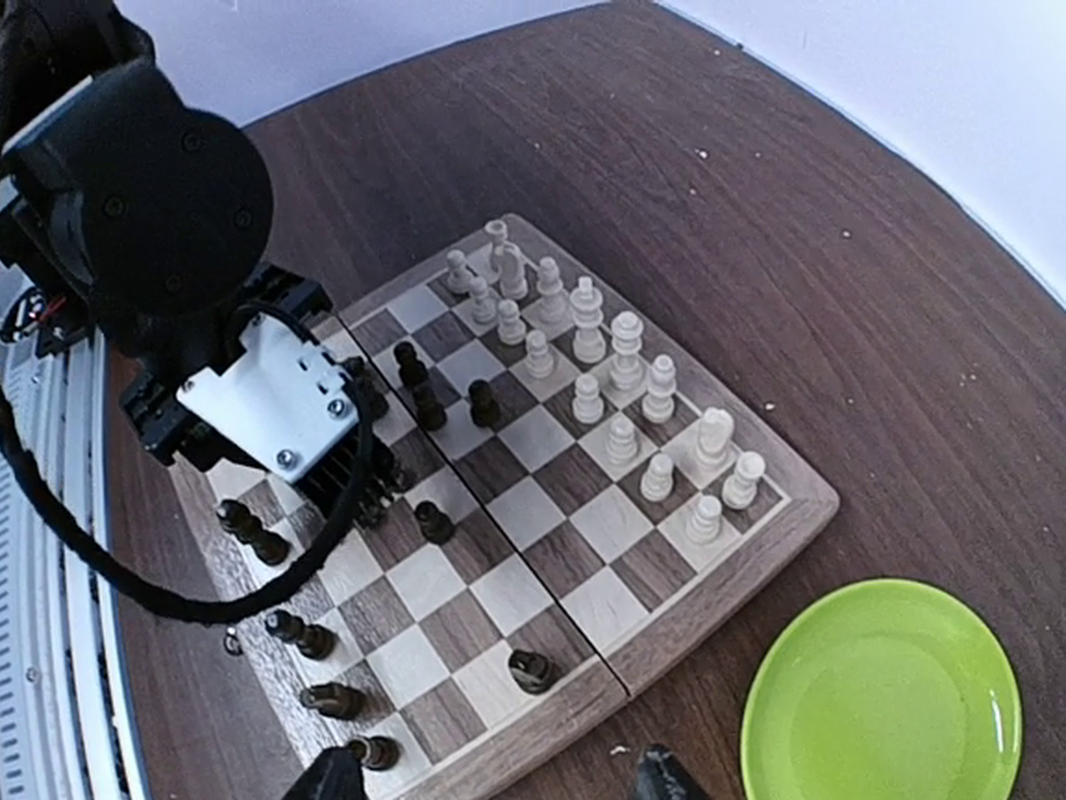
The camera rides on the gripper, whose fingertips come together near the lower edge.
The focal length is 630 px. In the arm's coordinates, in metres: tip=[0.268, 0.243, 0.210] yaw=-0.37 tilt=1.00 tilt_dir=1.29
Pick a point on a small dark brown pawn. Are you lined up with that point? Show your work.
Small dark brown pawn: at (376, 754)
Going straight down, the gripper lands at: (557, 793)
Offset right in the picture ≈ -0.072 m
Offset up in the picture ≈ 0.016 m
Picture right, in the arm's axes = (cos(yaw), sin(yaw)) = (cos(-0.37), sin(-0.37)) = (0.932, -0.362)
Picture up, in the arm's axes = (-sin(yaw), cos(yaw)) = (0.362, 0.932)
Move = offset right · picture right + offset up · picture up = -0.072 · (0.932, -0.362) + 0.016 · (0.362, 0.932) = (-0.061, 0.041) m
Goal = tip + move = (0.268, 0.243) + (-0.061, 0.041) = (0.207, 0.284) m
Distance to move = √((-0.061)² + 0.041²) = 0.073 m
Lined up (within 0.02 m)? 0.073 ≥ 0.02, so no
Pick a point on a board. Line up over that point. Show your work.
Board: at (578, 573)
Going straight down, the gripper lands at: (557, 793)
Offset right in the picture ≈ 0.016 m
Offset up in the picture ≈ 0.099 m
Picture right, in the arm's axes = (cos(yaw), sin(yaw)) = (cos(-0.37), sin(-0.37)) = (0.932, -0.362)
Picture up, in the arm's axes = (-sin(yaw), cos(yaw)) = (0.362, 0.932)
Move = offset right · picture right + offset up · picture up = 0.016 · (0.932, -0.362) + 0.099 · (0.362, 0.932) = (0.051, 0.086) m
Goal = tip + move = (0.268, 0.243) + (0.051, 0.086) = (0.319, 0.329) m
Distance to move = √(0.051² + 0.086²) = 0.100 m
Lined up before the move (within 0.02 m)? 0.100 ≥ 0.02, so no
